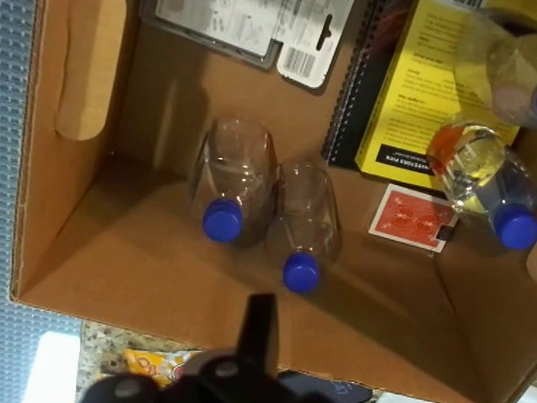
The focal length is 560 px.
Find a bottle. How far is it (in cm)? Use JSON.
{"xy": [491, 189], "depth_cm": 43.9}
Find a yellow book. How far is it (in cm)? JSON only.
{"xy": [420, 101], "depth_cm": 53.1}
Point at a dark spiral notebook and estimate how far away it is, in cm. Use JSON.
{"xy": [349, 116], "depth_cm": 55.0}
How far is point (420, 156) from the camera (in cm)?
55.8
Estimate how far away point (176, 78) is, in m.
0.533
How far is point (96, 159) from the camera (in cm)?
50.3
